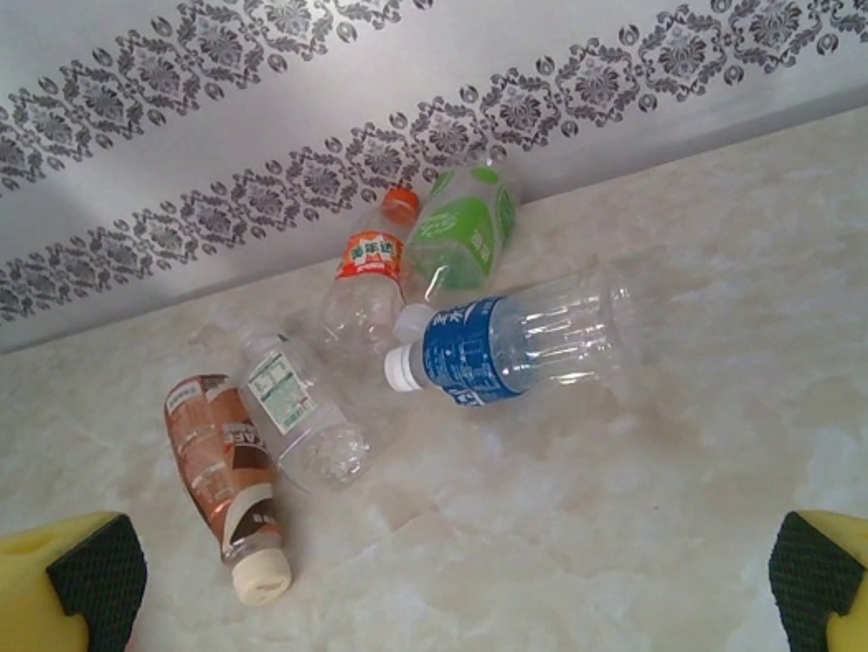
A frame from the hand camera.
Input: If a scanner bar swept this photo starting at its right side, which would it pass over later, the white-labelled bottle located at (299, 418) or the blue-labelled bottle located at (505, 345)?
Output: the white-labelled bottle
Input: Starting at the blue-labelled bottle located at (505, 345) and applying the offset to the orange-capped bottle located at (370, 284) twice, on which side of the orange-capped bottle located at (370, 284) do you land, right or left?
Output: left
Input: Which would be the incorrect pick if the instruction was 'take the one on the right in this view', the brown bottle located at (225, 474) or the green bottle located at (462, 226)?
Output: the brown bottle
Input: If this photo were mirrored horizontally, would the orange-capped bottle located at (370, 284) appear to the right or left of the brown bottle located at (225, 474)?
Output: left
Input: When the white-labelled bottle located at (299, 418) and the green bottle located at (462, 226) are slid together sideways, which edge of the green bottle located at (462, 226) makes contact, left or right?
Output: left
Input: Were the photo printed and hung upside down on a wall, which of the blue-labelled bottle located at (505, 345) or the brown bottle located at (225, 474) would be seen nearer the ceiling?
Output: the brown bottle
